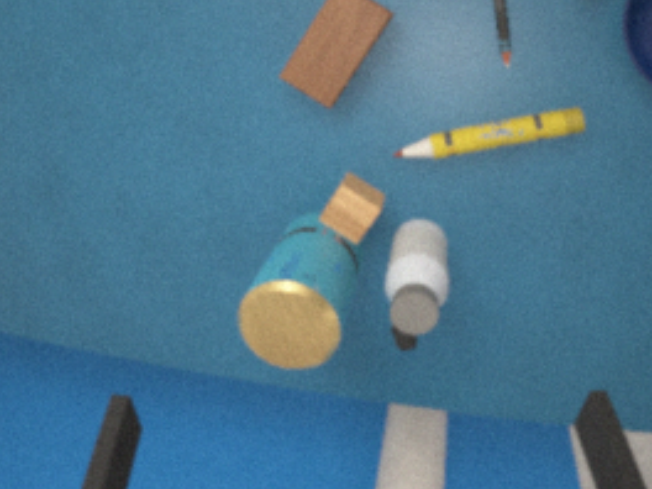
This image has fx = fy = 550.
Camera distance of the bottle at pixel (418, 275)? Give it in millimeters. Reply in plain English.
From the viewpoint of this photo, the bottle at pixel (418, 275) is 347 mm away.
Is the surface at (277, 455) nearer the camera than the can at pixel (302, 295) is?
No
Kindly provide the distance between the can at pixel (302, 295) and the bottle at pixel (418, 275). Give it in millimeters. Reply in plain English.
The distance separating the can at pixel (302, 295) and the bottle at pixel (418, 275) is roughly 77 mm.
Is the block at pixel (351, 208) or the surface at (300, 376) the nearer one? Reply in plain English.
Of the two, the block at pixel (351, 208) and the surface at (300, 376), the one nearest the camera is the block at pixel (351, 208).
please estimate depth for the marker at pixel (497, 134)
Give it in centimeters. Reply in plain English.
Measured from the camera, the marker at pixel (497, 134) is 36.4 cm away.
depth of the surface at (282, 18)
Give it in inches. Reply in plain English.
In camera coordinates, the surface at (282, 18) has a depth of 14.7 in.
